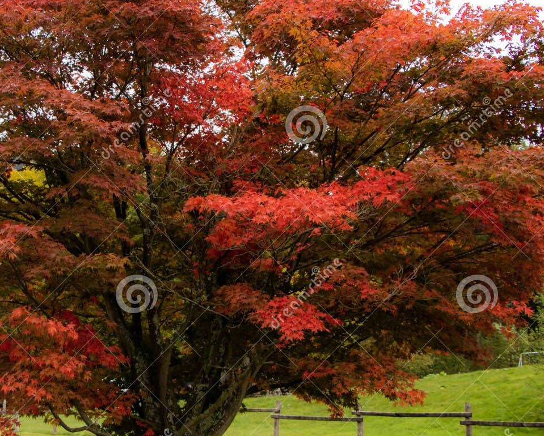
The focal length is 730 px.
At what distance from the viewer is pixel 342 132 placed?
969cm

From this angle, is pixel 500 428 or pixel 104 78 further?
pixel 500 428

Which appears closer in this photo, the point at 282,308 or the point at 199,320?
the point at 282,308

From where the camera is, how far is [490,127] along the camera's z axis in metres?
9.64

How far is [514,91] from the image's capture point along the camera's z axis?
898 cm

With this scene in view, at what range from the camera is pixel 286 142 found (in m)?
10.0

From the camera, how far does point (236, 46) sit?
9.85 metres

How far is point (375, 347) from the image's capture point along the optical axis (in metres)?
10.7

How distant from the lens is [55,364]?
780 centimetres

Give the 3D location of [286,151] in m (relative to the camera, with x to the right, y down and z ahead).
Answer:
(0.20, -0.92, 10.18)

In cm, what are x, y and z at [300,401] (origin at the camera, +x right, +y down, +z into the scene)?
(117, 763, 3062)

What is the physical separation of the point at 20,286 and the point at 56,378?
1162mm

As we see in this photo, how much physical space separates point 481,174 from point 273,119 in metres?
3.06

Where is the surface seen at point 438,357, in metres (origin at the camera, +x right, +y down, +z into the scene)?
(8.15, 6.86, 36.60)

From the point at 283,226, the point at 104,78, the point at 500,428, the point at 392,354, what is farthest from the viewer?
the point at 500,428

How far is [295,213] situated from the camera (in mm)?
7597

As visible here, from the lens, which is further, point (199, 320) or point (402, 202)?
point (199, 320)

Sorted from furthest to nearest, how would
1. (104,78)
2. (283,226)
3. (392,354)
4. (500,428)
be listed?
(500,428) → (392,354) → (104,78) → (283,226)

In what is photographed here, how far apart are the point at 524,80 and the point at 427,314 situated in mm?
3237

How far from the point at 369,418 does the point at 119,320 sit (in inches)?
704

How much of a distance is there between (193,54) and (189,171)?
5.62 feet

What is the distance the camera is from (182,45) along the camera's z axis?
28.6 ft

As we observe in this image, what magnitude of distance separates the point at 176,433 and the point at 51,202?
11.7 ft
